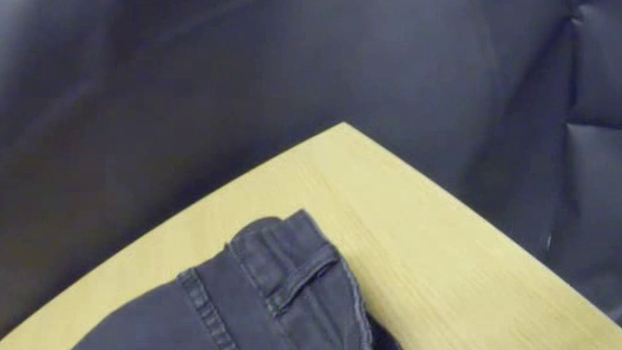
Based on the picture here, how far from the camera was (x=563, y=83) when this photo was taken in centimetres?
50.3

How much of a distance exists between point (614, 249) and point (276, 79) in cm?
70.0

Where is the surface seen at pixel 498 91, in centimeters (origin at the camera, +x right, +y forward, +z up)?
(24.6, 46.4, 14.1)

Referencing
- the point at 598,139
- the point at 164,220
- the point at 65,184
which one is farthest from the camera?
the point at 598,139

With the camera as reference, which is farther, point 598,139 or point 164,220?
point 598,139

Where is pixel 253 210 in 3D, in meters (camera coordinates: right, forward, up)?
(-0.051, 0.329, -0.034)

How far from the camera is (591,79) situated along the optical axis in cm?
47.5

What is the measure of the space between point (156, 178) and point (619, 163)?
2.326 feet

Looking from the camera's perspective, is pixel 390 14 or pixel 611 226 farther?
pixel 611 226

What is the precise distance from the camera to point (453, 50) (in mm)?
440

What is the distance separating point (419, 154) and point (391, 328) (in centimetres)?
36.1

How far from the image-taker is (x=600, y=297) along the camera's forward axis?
620 mm

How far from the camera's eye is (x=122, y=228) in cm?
42.3

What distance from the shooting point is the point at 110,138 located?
378mm

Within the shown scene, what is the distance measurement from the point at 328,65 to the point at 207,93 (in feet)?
0.461

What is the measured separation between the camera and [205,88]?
0.399 metres

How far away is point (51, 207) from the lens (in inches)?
14.73

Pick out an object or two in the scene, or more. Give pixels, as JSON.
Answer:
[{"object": "waist", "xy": [327, 310]}]
